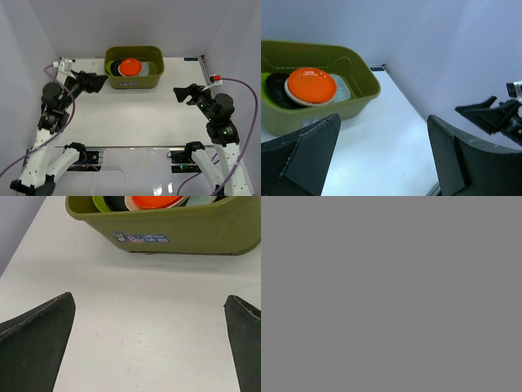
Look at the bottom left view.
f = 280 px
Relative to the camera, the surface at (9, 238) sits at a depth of 0.949 m.
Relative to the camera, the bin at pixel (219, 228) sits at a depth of 0.421 m.
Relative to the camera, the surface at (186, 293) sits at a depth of 0.527 m.
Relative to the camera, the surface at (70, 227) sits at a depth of 0.822 m.
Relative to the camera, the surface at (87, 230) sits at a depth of 0.775 m.
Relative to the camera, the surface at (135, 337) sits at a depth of 0.548 m.
